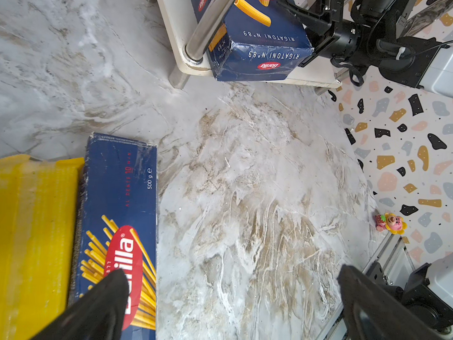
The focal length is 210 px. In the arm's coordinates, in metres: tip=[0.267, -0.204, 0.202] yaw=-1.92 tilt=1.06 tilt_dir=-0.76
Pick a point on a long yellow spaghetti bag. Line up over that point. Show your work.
Long yellow spaghetti bag: at (6, 228)
Going straight down, the gripper lands at: (144, 274)
Gap right in the picture ≈ -0.112 m
Gap up in the picture ≈ 0.033 m
Picture right, in the arm's axes = (cos(yaw), sin(yaw)) = (cos(-1.92), sin(-1.92)) = (-0.342, -0.940)
Picture up, in the arm's axes = (-sin(yaw), cos(yaw)) = (0.940, -0.342)
Move = gap right × picture right + gap up × picture up = -0.112 × (-0.342, -0.940) + 0.033 × (0.940, -0.342) = (0.069, 0.094) m
Target = tip + move = (0.267, -0.204) + (0.069, 0.094) = (0.336, -0.110) m
Length of the move = √(0.069² + 0.094²) = 0.117 m
Lined up before moving (within 0.02 m)? 0.117 ≥ 0.02, so no
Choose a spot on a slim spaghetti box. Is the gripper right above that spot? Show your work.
Slim spaghetti box: at (115, 238)
Going straight down, the gripper lands at: (144, 274)
Gap right in the picture ≈ -0.032 m
Gap up in the picture ≈ 0.029 m
Picture right, in the arm's axes = (cos(yaw), sin(yaw)) = (cos(-1.92), sin(-1.92)) = (-0.342, -0.940)
Picture up, in the arm's axes = (-sin(yaw), cos(yaw)) = (0.940, -0.342)
Move = gap right × picture right + gap up × picture up = -0.032 × (-0.342, -0.940) + 0.029 × (0.940, -0.342) = (0.038, 0.020) m
Target = tip + move = (0.267, -0.204) + (0.038, 0.020) = (0.305, -0.184) m
Length of the move = √(0.038² + 0.020²) = 0.043 m
Lined up (within 0.02 m)? 0.043 ≥ 0.02, so no
